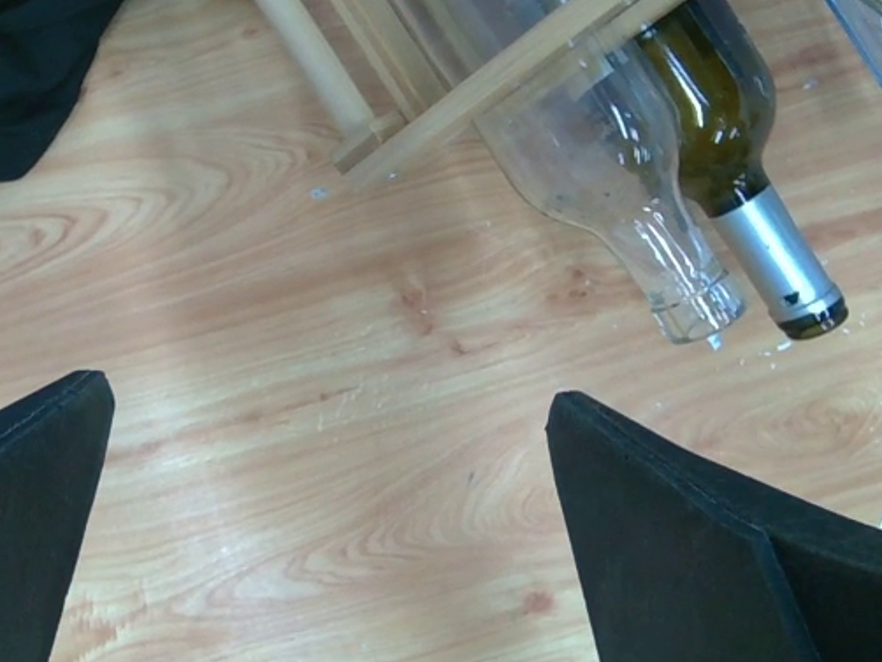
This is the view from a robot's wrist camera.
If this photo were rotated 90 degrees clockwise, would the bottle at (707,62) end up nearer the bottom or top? bottom
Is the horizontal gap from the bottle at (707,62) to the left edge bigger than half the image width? yes
